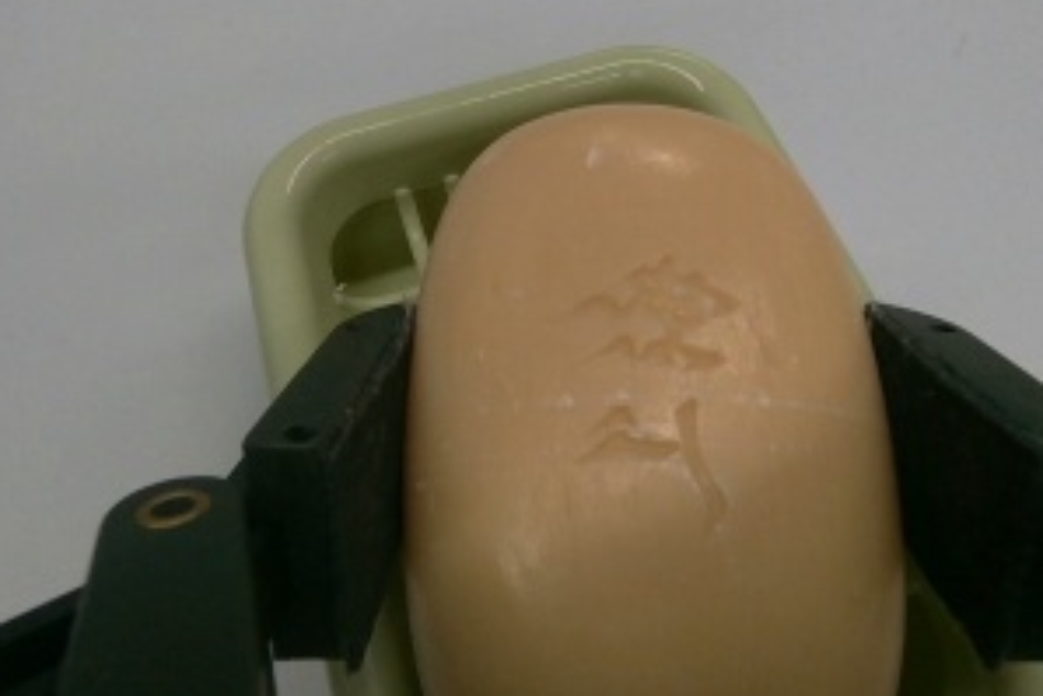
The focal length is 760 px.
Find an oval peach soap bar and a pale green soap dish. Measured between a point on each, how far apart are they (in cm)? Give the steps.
Oval peach soap bar: pixel (656, 582), depth: about 6.8 cm
Pale green soap dish: pixel (355, 183), depth: about 12.4 cm
Difference in the image plane: about 6.2 cm
Depth difference = 12.4 - 6.8 = 5.6 cm
Total distance = sqrt(difference in the image plane^2 + depth difference^2) = sqrt(6.2^2 + 5.6^2) = 8.4 cm
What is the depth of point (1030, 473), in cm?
6.6
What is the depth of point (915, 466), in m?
0.082
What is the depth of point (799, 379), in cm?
7.7
